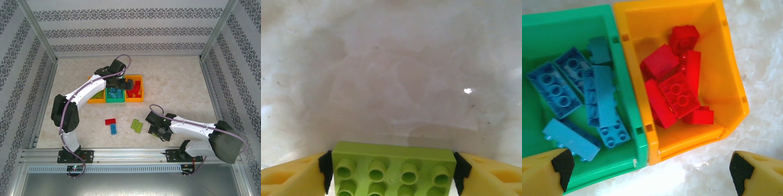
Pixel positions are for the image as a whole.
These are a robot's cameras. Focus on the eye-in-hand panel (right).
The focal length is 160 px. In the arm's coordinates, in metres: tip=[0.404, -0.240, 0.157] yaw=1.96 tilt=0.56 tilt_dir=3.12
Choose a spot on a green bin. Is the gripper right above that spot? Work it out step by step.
Green bin: pixel (546, 24)
Where the gripper would land: (635, 138)
Gap right in the picture ~ -0.080 m
Gap up in the picture ~ 0.102 m
Picture right, in the arm's axes = (cos(yaw), sin(yaw)) = (cos(1.96), sin(1.96)) = (-0.379, 0.925)
Picture up, in the arm's axes = (-sin(yaw), cos(yaw)) = (-0.925, -0.379)
Move = gap right * picture right + gap up * picture up = -0.080 * (-0.379, 0.925) + 0.102 * (-0.925, -0.379) = (-0.064, -0.113) m
New position = tip + move = (0.404, -0.240) + (-0.064, -0.113) = (0.340, -0.353) m
Distance to move = sqrt((-0.064)**2 + (-0.113)**2) = 0.130 m
Lined up (within 0.02 m)? 0.130 >= 0.02, so no
